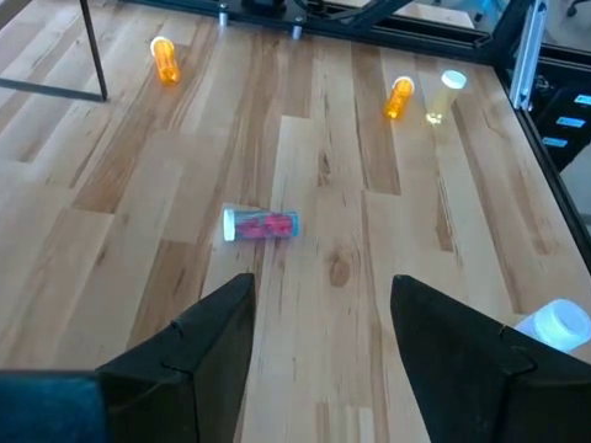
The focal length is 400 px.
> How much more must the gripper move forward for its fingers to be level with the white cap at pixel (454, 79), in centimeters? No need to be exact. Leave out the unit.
40
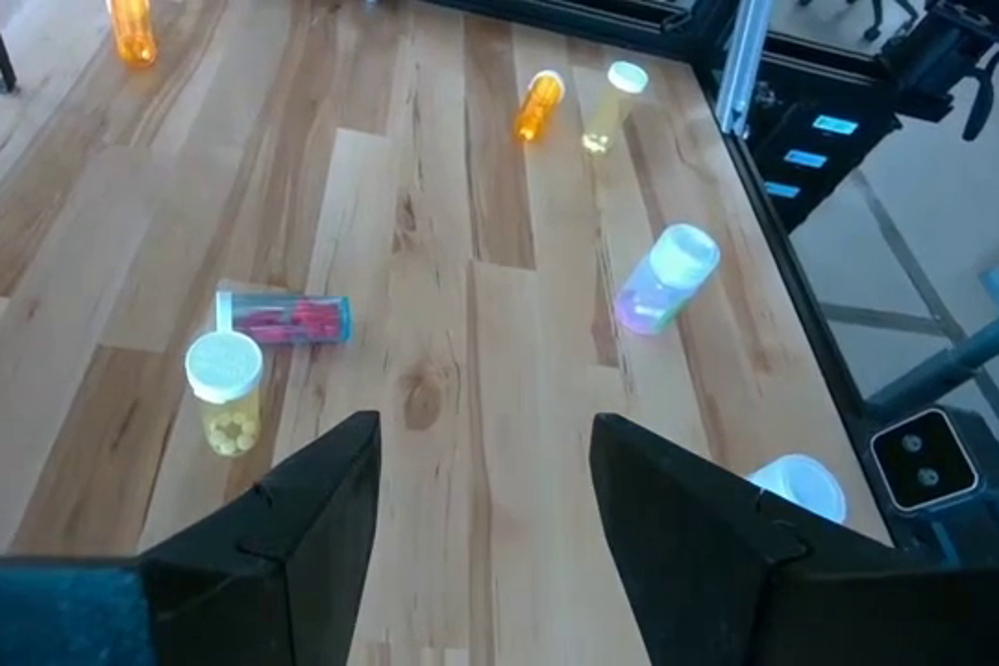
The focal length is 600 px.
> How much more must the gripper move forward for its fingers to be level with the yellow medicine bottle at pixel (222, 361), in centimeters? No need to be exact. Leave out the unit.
11
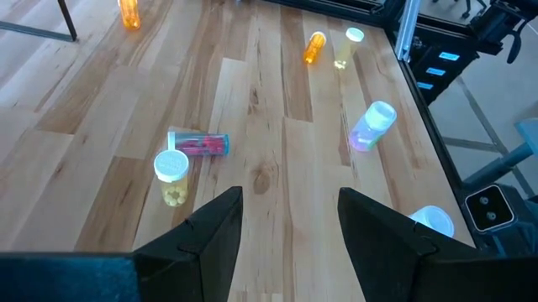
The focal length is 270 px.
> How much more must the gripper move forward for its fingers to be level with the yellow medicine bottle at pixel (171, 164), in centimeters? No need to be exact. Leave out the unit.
10
